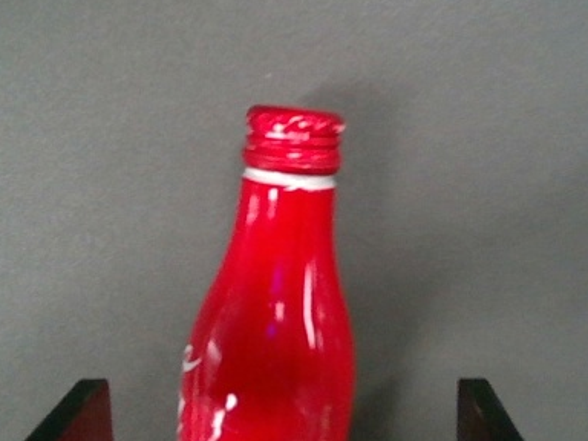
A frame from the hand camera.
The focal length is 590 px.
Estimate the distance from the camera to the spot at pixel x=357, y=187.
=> about 19.7 centimetres
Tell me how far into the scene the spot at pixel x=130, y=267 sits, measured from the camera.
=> about 20.5 centimetres
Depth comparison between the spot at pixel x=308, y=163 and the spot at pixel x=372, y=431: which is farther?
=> the spot at pixel x=372, y=431
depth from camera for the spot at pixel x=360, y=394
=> about 21.0 centimetres
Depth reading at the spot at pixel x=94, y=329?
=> about 21.0 centimetres
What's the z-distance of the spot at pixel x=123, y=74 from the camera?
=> about 19.3 centimetres
